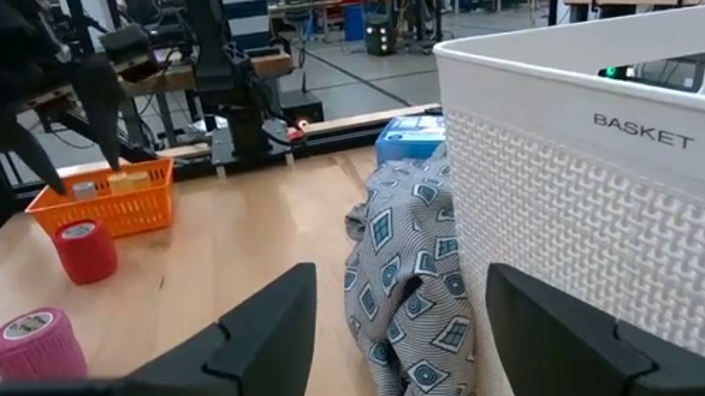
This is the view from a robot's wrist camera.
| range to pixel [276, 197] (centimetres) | 62.0 |
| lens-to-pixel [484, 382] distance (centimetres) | 24.9 |
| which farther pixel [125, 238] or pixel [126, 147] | pixel [126, 147] |
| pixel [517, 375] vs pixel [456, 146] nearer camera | pixel [517, 375] |
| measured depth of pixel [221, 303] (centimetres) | 41.6 |
